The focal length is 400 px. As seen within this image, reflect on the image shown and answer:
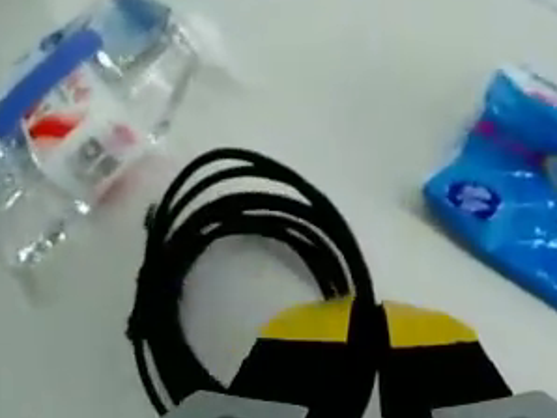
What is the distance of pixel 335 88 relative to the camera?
7.74 inches

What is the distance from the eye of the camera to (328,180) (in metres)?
0.18

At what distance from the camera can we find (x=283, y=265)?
16.8 centimetres

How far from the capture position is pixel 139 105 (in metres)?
0.18

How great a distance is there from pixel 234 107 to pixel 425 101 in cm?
10.0

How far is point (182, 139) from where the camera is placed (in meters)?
0.21

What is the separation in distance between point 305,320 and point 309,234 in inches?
2.44

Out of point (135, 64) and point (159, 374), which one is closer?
point (159, 374)

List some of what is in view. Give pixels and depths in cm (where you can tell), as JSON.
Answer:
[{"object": "bottle", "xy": [116, 99], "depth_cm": 16.9}, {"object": "black cable", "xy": [227, 241]}]

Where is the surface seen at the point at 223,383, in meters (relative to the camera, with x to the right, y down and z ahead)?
(-0.026, 0.073, 0.154)

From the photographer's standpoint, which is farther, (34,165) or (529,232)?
(34,165)

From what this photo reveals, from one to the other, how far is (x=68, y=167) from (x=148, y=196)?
0.04 m

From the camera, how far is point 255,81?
0.21 meters

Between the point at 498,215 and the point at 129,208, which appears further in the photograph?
the point at 129,208

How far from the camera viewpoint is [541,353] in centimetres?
12.7

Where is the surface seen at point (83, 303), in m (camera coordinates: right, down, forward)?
(-0.101, 0.052, 0.183)

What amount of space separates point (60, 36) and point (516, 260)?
1.130ft

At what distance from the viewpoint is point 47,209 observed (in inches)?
8.30
